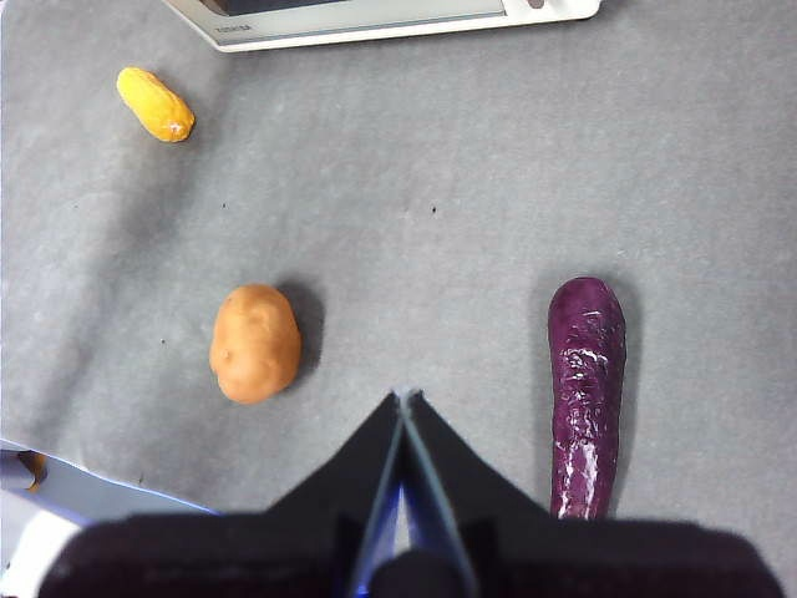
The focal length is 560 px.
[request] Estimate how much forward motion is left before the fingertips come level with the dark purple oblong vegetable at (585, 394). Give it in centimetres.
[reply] About 15.4 cm
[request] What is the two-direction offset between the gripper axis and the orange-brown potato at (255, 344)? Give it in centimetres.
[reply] 10.8 cm left; 10.3 cm down
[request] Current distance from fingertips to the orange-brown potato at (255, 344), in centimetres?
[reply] About 28.7 cm
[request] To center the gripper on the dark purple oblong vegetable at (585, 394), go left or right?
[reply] Right
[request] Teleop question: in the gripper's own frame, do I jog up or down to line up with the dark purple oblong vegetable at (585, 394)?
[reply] Down
